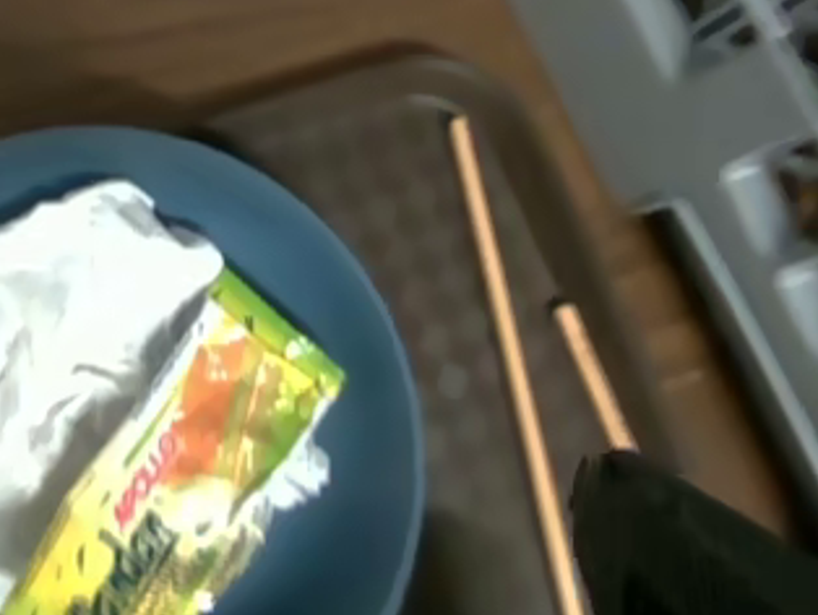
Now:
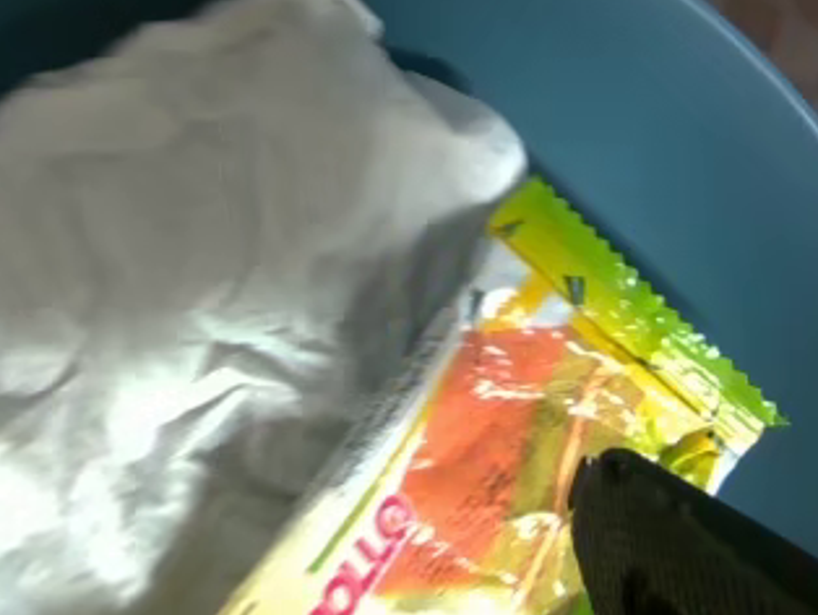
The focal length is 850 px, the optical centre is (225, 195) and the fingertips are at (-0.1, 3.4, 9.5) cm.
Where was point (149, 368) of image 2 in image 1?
[42, 374]
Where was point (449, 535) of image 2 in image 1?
[195, 450]
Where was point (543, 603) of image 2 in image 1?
[244, 481]
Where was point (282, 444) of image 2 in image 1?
[110, 414]
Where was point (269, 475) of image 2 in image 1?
[104, 428]
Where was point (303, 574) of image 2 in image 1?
[121, 472]
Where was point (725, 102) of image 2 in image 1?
[297, 230]
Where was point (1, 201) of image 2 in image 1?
out of view
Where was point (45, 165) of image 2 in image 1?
out of view
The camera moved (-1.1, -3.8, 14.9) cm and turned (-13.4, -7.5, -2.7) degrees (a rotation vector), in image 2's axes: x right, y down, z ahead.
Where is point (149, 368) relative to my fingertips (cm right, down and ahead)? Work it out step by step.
In image 1: (42, 374)
Lens distortion: small
With the camera's turn undone = (42, 374) rotated by (13.4, 7.5, 2.7) degrees = (156, 165)
Shift in y = 165 - 368 = -203 px
Pixels from centre = 165 - 195 = -30 px
Depth = (focal length * move down - pixels from centre * move ahead) / shift = (850 * (-3.8) - (-30) * 14.9) / (-203) = (-3230 - (-447)) / (-203) = -2783 / (-203) = 13.7 cm
Right of the camera = (x - centre x) * depth / focal length = (149 - 225) * 13.7 / 850 = -1.2 cm
Down from the camera = (y - centre y) * depth / focal length = (368 - 195) * 13.7 / 850 = 2.8 cm
From the fingertips = (right, down, depth) - fingertips = (-1.2, 2.8, 13.7) - (-0.1, 3.4, 9.5) = (-1.1, -0.6, 4.2) cm
Between the fingers? no
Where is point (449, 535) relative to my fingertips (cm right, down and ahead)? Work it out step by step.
In image 1: (195, 450)
Lens distortion: small
With the camera's turn undone = (195, 450) rotated by (13.4, 7.5, 2.7) degrees = (299, 245)
Shift in y = 245 - 535 = -290 px
Pixels from centre = 245 - 195 = 50 px
Depth = (focal length * move down - pixels from centre * move ahead) / shift = (850 * (-3.8) - 50 * 14.9) / (-290) = (-3230 - 745) / (-290) = -3975 / (-290) = 13.7 cm
Right of the camera = (x - centre x) * depth / focal length = (449 - 225) * 13.7 / 850 = 3.6 cm
Down from the camera = (y - centre y) * depth / focal length = (535 - 195) * 13.7 / 850 = 5.5 cm
From the fingertips = (right, down, depth) - fingertips = (3.6, 5.5, 13.7) - (-0.1, 3.4, 9.5) = (3.7, 2.1, 4.2) cm
Between the fingers? no
